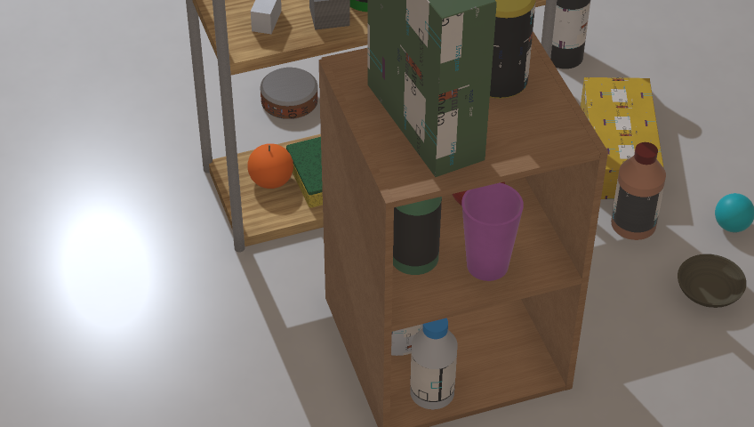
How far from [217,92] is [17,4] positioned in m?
0.393

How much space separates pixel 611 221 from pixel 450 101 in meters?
0.656

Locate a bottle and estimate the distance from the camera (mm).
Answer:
(433, 366), 1894 mm

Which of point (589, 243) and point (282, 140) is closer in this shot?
point (589, 243)

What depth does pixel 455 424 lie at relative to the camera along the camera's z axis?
1.950 meters

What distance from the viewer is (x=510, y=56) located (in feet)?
5.591

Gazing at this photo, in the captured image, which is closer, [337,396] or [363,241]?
[363,241]

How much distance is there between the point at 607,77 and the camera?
231.3cm

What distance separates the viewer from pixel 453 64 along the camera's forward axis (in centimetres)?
156.0

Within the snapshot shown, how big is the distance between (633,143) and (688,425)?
44.7cm

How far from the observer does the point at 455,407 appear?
1.957 metres

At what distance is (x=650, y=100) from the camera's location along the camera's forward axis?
2.278m

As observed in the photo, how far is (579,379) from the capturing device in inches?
78.75

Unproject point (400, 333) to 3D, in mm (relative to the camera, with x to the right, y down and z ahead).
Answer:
(29, 149, 1975)

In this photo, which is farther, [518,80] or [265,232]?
[265,232]

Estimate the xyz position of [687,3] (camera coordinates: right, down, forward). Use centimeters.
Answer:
(49.7, -33.6, 252.9)

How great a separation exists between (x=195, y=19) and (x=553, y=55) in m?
0.615

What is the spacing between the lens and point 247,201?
7.188ft
